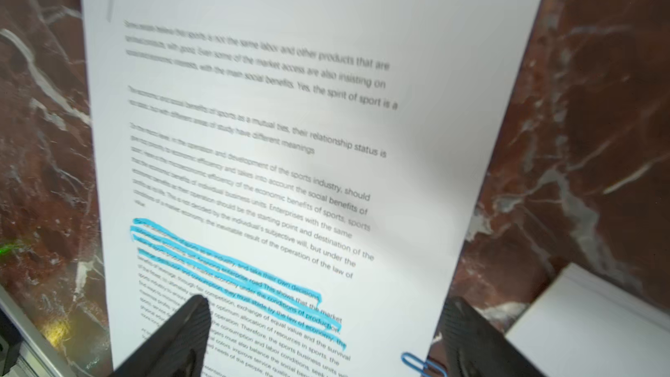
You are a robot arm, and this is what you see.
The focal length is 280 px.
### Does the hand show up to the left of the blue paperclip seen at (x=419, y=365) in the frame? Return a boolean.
True

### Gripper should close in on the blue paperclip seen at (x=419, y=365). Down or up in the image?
Down.

